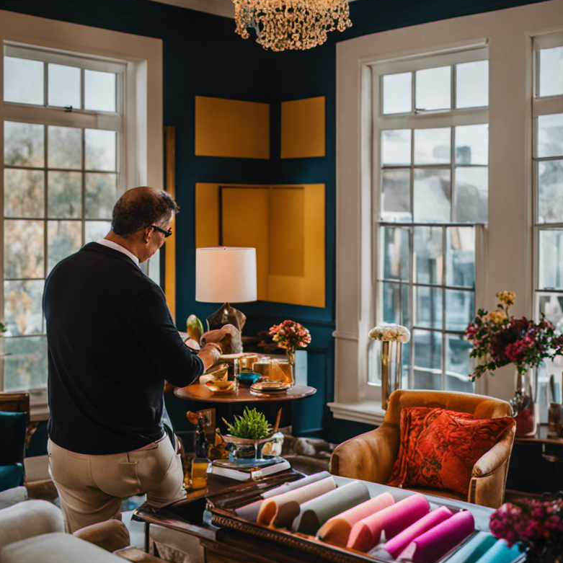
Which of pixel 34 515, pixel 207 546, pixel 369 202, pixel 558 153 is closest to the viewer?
pixel 34 515

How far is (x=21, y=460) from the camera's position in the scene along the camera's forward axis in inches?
153

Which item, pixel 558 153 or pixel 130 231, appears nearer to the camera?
pixel 130 231

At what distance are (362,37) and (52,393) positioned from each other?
12.1ft

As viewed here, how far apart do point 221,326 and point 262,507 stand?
78.9 inches

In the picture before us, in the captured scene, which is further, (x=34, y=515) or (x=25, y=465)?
(x=25, y=465)

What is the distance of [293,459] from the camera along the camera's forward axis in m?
5.16

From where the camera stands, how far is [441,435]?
3390 mm

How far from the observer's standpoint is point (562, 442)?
3801mm

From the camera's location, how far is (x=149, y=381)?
8.01ft

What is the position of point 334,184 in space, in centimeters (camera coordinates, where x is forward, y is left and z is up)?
(543, -38, 70)

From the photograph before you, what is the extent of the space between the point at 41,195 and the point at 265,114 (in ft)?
6.25

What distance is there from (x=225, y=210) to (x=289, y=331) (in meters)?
1.80

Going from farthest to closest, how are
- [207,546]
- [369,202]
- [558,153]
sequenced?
[369,202], [558,153], [207,546]

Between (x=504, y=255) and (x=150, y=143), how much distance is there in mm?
2461

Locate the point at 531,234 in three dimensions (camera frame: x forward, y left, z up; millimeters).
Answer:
(4511, -1476, 278)

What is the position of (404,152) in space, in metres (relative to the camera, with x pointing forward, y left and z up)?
(5.15, -0.83, 0.88)

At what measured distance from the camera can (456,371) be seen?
489 cm

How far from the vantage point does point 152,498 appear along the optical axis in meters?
2.61

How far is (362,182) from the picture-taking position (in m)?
5.25

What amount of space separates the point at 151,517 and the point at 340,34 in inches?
155

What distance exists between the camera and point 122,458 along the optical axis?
95.1 inches
